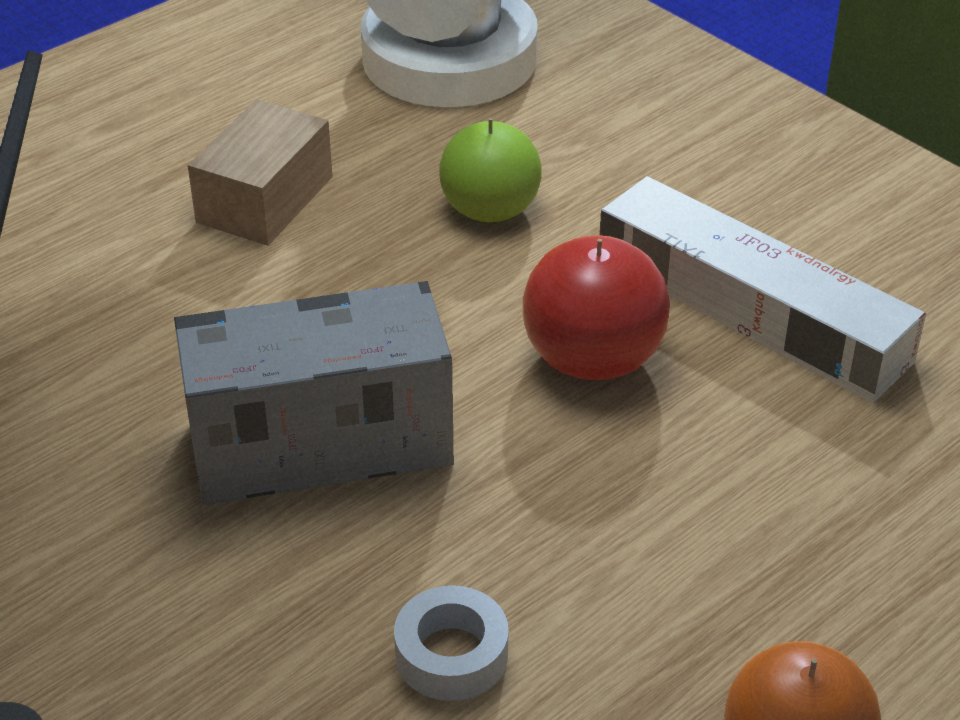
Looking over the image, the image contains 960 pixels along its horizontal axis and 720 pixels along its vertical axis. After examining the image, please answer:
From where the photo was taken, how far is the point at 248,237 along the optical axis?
3.491 feet

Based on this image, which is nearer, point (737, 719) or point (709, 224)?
point (737, 719)

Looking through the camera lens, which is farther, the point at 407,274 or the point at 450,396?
the point at 407,274

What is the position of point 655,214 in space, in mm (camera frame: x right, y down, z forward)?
(104, -86, 1020)

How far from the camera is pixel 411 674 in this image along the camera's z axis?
0.805 m

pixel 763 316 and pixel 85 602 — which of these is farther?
pixel 763 316

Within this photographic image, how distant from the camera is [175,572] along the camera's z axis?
0.865 meters

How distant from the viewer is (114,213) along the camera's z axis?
108.5 cm

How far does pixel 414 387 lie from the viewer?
87.6 cm

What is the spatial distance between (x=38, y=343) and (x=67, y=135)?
21.0 cm

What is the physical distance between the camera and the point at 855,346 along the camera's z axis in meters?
0.941

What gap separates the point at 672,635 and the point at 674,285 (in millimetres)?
254

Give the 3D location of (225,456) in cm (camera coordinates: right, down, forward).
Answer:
(-13.0, 4.9, 87.8)

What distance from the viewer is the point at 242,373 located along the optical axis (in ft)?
2.817

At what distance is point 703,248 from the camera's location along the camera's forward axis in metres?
0.996

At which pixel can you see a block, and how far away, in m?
[261,171], 1.043 m

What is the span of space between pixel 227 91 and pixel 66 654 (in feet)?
1.600

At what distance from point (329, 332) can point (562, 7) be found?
480 mm
